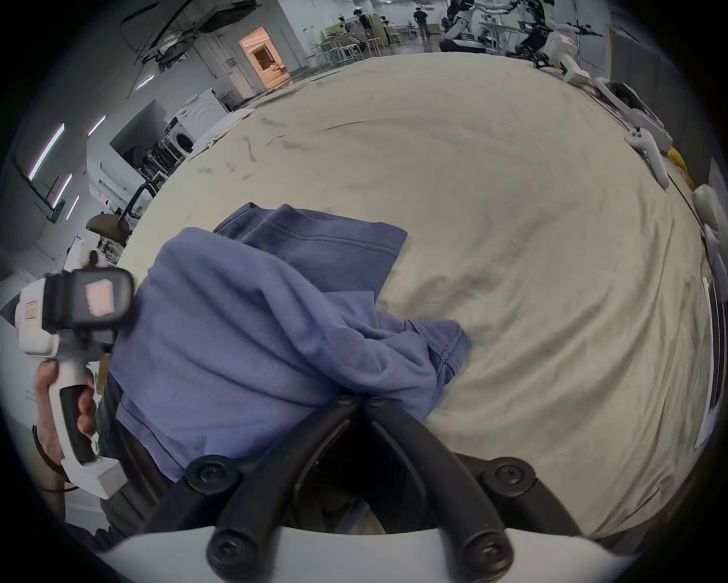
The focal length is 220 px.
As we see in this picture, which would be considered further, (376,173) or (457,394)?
(376,173)

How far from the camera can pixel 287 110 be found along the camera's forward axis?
340 millimetres

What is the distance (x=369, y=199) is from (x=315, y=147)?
13.0 cm

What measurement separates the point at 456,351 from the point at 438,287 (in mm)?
36

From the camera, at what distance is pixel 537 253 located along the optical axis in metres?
0.10

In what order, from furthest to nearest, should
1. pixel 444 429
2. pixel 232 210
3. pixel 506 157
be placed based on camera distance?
pixel 232 210
pixel 506 157
pixel 444 429

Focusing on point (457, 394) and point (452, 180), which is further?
point (452, 180)

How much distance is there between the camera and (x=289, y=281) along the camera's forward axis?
103mm

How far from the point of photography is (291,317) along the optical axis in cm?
9.7

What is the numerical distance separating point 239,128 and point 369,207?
62.3cm

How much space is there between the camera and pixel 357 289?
0.12 meters

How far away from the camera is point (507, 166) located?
12.7 cm

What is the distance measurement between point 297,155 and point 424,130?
143mm

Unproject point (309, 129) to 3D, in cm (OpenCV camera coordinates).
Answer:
(-7.7, -22.7, 24.0)

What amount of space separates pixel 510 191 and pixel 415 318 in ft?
0.37

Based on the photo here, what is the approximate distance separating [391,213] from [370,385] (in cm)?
10.6

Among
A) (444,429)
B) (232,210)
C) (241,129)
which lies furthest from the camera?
(241,129)

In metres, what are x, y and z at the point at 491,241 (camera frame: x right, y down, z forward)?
(0.074, -0.029, 0.110)

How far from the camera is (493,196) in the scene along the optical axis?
120mm

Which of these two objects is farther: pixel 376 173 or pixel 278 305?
pixel 376 173

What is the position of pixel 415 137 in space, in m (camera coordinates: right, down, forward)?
(0.049, -0.147, 0.167)

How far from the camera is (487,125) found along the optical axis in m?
0.15
